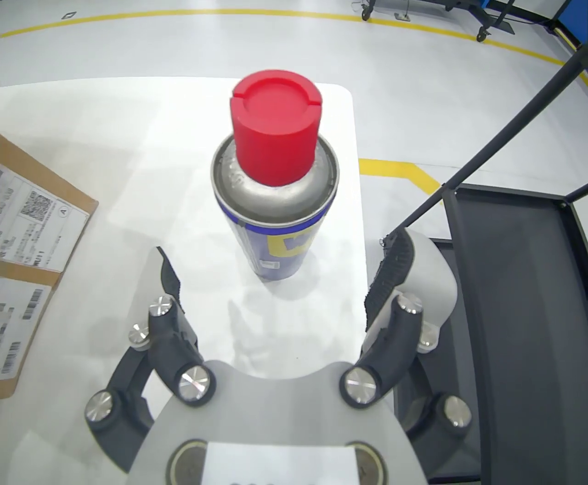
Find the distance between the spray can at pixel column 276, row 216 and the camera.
90 mm
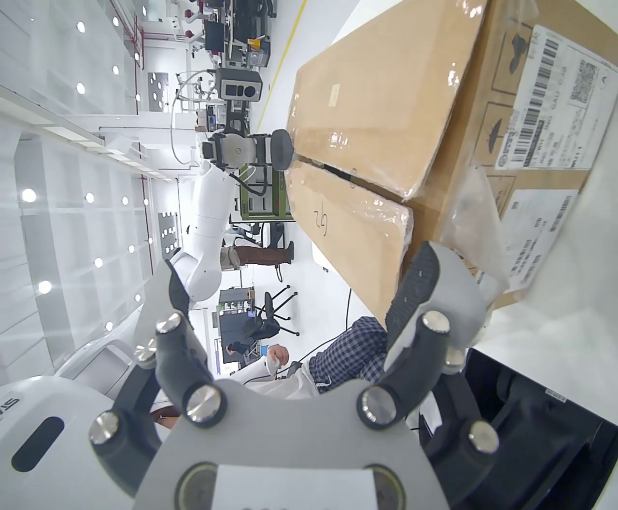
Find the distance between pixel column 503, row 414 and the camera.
481 mm
